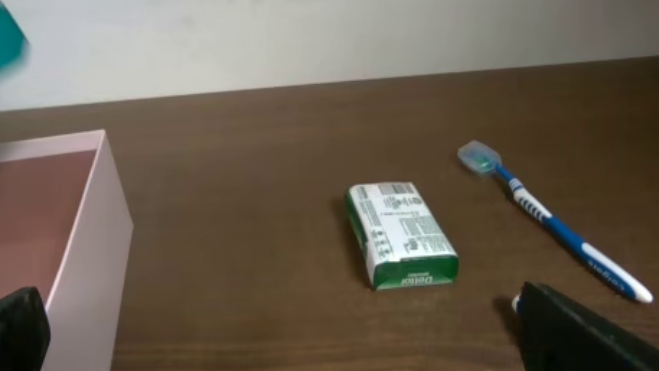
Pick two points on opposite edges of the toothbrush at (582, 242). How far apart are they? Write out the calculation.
True size ≈ 18.7 cm
Edge pixels: (465, 146), (653, 301)
Size in pixels = √((653 - 465)² + (301 - 146)²) = 244 px
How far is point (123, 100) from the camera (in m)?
0.632
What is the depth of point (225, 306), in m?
0.313
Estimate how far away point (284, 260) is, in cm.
34.5
